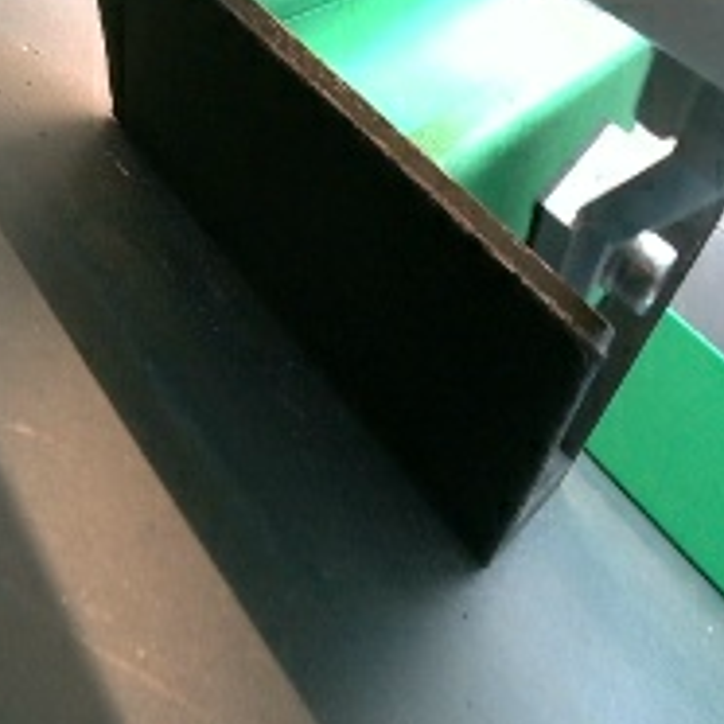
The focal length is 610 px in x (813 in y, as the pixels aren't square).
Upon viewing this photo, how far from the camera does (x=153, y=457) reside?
0.231 ft

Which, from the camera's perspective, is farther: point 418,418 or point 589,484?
point 589,484

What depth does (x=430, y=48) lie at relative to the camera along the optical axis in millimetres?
141

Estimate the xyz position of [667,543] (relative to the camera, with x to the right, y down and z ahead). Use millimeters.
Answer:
(104, 46, 209)

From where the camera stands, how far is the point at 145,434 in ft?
0.238

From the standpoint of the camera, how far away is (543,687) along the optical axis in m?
0.091

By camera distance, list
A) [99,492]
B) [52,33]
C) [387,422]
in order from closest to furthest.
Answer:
[99,492]
[387,422]
[52,33]

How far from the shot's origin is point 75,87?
0.479 feet

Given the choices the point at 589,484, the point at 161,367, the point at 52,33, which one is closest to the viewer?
the point at 161,367

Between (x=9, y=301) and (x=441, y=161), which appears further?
(x=441, y=161)

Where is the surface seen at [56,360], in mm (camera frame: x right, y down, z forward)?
(-36, 0, 71)

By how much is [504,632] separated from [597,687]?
2.1cm

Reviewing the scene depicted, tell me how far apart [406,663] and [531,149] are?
0.245ft

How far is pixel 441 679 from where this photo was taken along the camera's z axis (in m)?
0.076

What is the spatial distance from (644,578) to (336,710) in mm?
129

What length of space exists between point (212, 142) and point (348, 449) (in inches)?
2.04

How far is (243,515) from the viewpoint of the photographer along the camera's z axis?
73 millimetres

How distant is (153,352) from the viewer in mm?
86

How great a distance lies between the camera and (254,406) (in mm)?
94

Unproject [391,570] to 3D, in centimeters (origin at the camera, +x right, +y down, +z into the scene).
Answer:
(0.4, 2.2, 8.6)

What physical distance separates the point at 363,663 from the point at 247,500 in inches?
0.80

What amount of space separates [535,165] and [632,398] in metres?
0.129

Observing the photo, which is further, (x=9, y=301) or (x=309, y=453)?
(x=309, y=453)
